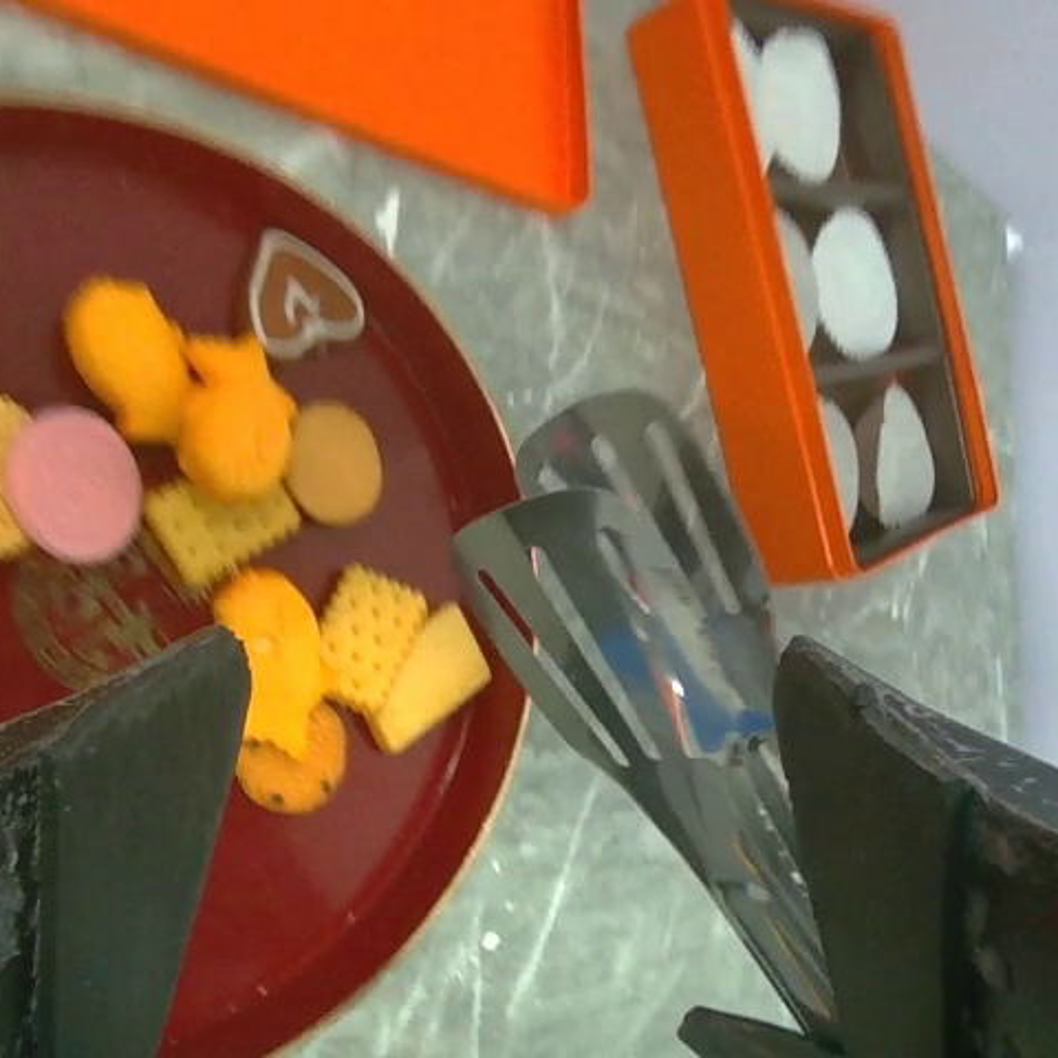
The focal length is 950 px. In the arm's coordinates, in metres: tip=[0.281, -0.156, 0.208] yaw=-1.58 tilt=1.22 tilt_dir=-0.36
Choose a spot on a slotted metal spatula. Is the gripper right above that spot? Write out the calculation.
Slotted metal spatula: at (571, 563)
Going straight down, the gripper lands at: (77, 676)
Error right in the picture ≈ 0.015 m
Error up in the picture ≈ 0.015 m
Picture right, in the arm's axes = (cos(yaw), sin(yaw)) = (cos(-1.58), sin(-1.58)) = (-0.009, -1.000)
Picture up, in the arm's axes = (-sin(yaw), cos(yaw)) = (1.000, -0.009)
Move = error right · picture right + error up · picture up = 0.015 · (-0.009, -1.000) + 0.015 · (1.000, -0.009) = (0.015, -0.015) m
Target = tip + move = (0.281, -0.156) + (0.015, -0.015) = (0.296, -0.171) m
Distance to move = √(0.015² + (-0.015)²) = 0.021 m
Lined up (within 0.02 m)? 0.021 ≥ 0.02, so no
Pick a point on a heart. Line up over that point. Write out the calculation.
Heart: at (305, 298)
Going straight down, the gripper lands at: (77, 676)
Error right in the picture ≈ 0.060 m
Error up in the picture ≈ 0.138 m
Picture right, in the arm's axes = (cos(yaw), sin(yaw)) = (cos(-1.58), sin(-1.58)) = (-0.009, -1.000)
Picture up, in the arm's axes = (-sin(yaw), cos(yaw)) = (1.000, -0.009)
Move = error right · picture right + error up · picture up = 0.060 · (-0.009, -1.000) + 0.138 · (1.000, -0.009) = (0.137, -0.061) m
Target = tip + move = (0.281, -0.156) + (0.137, -0.061) = (0.418, -0.217) m
Distance to move = √(0.137² + (-0.061)²) = 0.150 m
Lined up before the move (within 0.02 m)? 0.150 ≥ 0.02, so no
